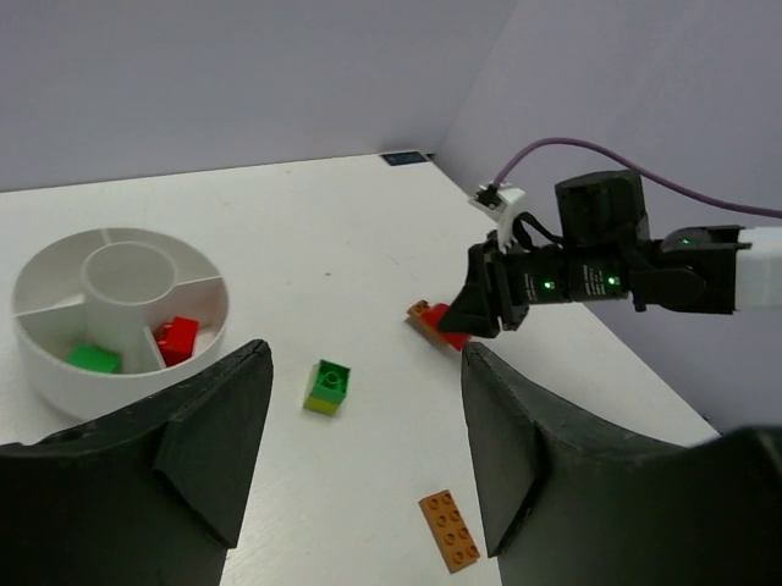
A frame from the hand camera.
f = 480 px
Operator: To centre the red lego seen at column 175, row 338, which direction would be counterproductive to pan, left or right?
Robot: right
Operator: Which side of the green lego seen at column 88, row 357 do I nudge, left or right, so it ends up farther from the middle of the image?
Robot: right
